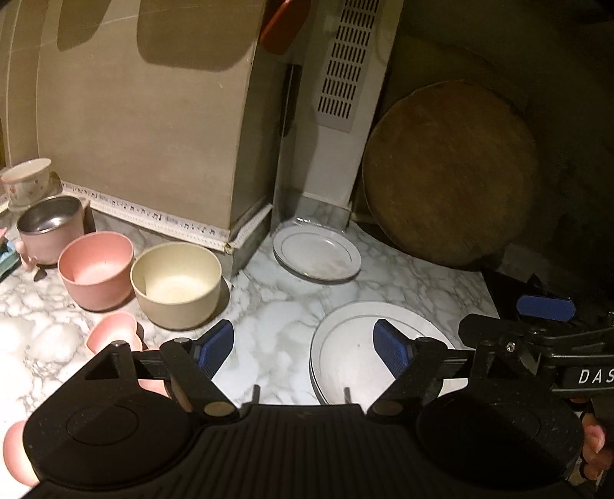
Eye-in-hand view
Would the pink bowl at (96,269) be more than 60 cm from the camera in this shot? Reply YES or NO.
NO
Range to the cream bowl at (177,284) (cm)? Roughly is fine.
about 37 cm
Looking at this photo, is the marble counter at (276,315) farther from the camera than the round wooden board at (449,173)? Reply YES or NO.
NO
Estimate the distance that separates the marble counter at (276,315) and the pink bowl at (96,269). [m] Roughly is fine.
about 0.28 m
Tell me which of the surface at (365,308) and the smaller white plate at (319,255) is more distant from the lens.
the smaller white plate at (319,255)
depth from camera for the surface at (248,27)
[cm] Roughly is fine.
about 23 cm
